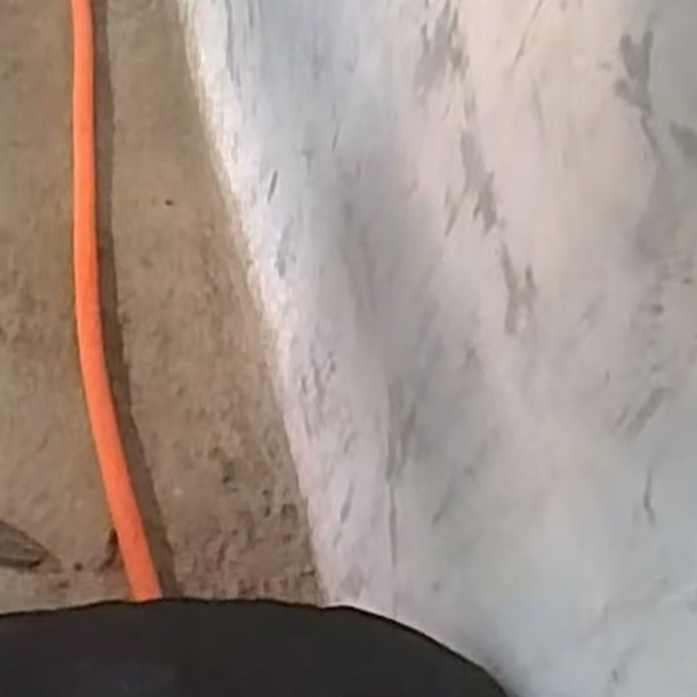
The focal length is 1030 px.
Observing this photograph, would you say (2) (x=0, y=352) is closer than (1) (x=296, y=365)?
No

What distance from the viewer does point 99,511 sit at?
82.2 centimetres

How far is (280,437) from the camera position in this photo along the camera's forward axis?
0.86 metres

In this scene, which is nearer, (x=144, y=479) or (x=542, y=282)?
(x=542, y=282)

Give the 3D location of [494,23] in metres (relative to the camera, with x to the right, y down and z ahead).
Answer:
(0.060, -0.139, 0.452)

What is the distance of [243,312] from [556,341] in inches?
21.48

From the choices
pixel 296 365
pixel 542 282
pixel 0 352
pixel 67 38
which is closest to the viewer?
pixel 542 282

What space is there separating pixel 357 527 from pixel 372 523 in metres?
0.04

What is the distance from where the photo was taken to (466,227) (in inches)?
19.74

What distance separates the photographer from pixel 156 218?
1.01m

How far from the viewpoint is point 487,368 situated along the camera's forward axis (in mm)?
502

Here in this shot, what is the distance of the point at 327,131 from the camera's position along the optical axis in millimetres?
677

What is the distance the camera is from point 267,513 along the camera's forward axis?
0.85m

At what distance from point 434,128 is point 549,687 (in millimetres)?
260

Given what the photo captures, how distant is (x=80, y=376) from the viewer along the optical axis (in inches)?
34.94

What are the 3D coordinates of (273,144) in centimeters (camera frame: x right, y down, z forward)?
(-6.0, -16.2, 81.5)

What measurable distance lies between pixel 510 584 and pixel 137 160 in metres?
0.68

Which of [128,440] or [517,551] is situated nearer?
[517,551]

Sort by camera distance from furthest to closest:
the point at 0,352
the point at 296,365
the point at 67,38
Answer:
the point at 67,38
the point at 0,352
the point at 296,365

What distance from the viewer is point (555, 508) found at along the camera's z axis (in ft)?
1.50

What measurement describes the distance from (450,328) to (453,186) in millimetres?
70

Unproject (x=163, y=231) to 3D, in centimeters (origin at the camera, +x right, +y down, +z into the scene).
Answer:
(-18.2, -11.5, 99.7)

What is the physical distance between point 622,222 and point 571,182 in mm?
39
